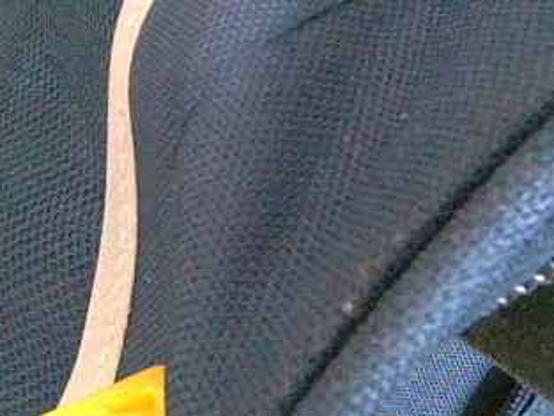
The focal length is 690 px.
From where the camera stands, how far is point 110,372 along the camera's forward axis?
104 mm

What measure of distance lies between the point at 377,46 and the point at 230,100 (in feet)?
0.065

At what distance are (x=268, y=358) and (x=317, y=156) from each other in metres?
0.025

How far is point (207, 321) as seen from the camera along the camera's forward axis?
73 mm

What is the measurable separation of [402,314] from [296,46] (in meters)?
0.044

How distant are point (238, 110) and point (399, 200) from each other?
0.099ft

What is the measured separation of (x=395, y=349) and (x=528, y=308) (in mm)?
49

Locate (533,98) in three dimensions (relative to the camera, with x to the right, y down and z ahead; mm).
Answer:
(22, -10, 62)

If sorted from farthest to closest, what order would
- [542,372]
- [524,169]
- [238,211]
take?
1. [542,372]
2. [238,211]
3. [524,169]

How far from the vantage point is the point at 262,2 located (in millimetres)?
96

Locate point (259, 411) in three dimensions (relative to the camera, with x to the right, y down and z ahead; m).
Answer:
(-0.002, 0.017, 0.062)

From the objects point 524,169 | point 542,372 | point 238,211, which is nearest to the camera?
point 524,169

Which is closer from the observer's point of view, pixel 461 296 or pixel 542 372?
pixel 461 296

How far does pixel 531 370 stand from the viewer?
0.102m

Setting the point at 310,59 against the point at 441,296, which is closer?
the point at 441,296

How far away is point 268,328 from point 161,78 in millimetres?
50

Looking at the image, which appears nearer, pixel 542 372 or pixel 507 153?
pixel 507 153

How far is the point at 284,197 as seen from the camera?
3.05 inches

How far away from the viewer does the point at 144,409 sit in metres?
0.077

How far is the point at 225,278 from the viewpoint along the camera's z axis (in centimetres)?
7.5

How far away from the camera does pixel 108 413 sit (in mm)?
76

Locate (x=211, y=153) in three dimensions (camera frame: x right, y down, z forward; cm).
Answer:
(-0.8, -0.7, 8.8)

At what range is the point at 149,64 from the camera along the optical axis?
0.352 feet
